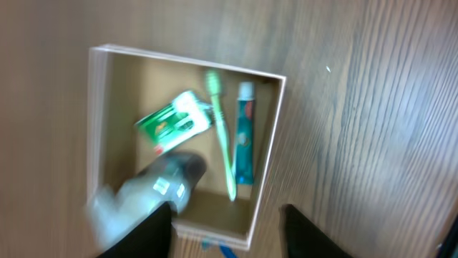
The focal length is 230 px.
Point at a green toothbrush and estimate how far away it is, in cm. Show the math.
Position in the image: (213, 84)
Opposite edges: (210, 69), (235, 196)
Apparent size = √((235 − 210)² + (196 − 69)²) = 129 px
Actual size ≈ 18.7 cm
Distance = focal length × actual size / apparent size = 230 × 18.7 / 129 = 33.3 cm
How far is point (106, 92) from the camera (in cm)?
24.8
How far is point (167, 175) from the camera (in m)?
0.263
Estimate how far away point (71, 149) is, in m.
0.377
